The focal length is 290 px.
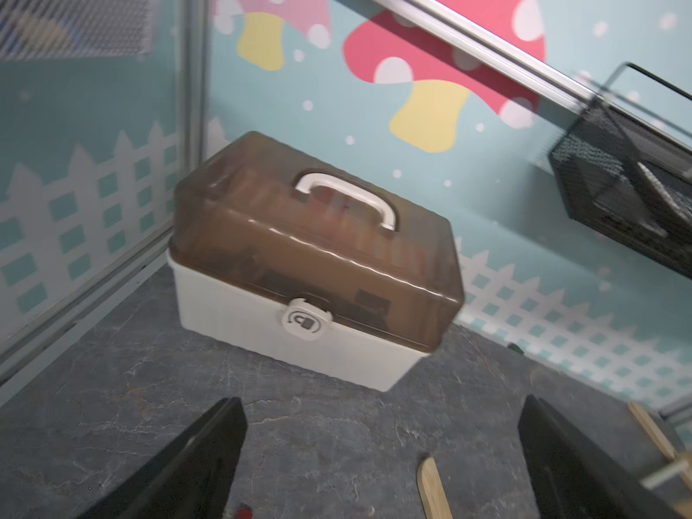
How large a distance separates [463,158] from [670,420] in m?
0.812

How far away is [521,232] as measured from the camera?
49.5cm

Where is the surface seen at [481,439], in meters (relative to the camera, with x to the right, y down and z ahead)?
(0.214, 0.263, 0.439)

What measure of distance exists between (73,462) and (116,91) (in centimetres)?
38.4

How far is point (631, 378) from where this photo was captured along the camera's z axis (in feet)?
2.048

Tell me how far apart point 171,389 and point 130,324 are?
4.09 inches

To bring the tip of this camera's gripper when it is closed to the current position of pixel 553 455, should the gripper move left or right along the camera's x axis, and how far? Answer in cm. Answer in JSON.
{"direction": "right", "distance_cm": 4.5}

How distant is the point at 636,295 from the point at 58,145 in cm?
91.7

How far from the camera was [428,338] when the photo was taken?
1.086 feet

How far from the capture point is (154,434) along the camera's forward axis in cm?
33.8

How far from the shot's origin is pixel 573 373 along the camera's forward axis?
2.145ft

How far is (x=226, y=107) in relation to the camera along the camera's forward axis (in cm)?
49.3

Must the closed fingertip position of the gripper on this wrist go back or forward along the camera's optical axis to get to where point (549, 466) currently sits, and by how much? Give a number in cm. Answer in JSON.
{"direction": "back", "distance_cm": 2.0}

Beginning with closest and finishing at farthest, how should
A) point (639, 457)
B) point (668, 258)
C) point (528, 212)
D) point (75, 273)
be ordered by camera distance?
1. point (668, 258)
2. point (75, 273)
3. point (528, 212)
4. point (639, 457)

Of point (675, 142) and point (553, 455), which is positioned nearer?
point (553, 455)

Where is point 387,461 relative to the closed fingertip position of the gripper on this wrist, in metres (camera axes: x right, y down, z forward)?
(0.046, 0.199, 0.285)

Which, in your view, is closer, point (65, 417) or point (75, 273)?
point (65, 417)

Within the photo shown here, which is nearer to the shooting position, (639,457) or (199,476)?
(199,476)

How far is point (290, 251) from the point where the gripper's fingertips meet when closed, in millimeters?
210

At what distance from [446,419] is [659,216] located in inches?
14.50

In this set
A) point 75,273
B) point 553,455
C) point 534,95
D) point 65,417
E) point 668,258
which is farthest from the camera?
point 75,273

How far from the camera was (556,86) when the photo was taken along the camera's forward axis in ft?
1.117

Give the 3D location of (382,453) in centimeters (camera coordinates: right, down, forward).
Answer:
(5.0, 23.9, 38.5)

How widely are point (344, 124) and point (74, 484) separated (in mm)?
493

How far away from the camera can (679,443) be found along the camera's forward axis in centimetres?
57.3

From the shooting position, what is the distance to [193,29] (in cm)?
42.4

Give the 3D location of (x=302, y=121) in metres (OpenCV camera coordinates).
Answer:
(-0.068, -0.211, 0.476)
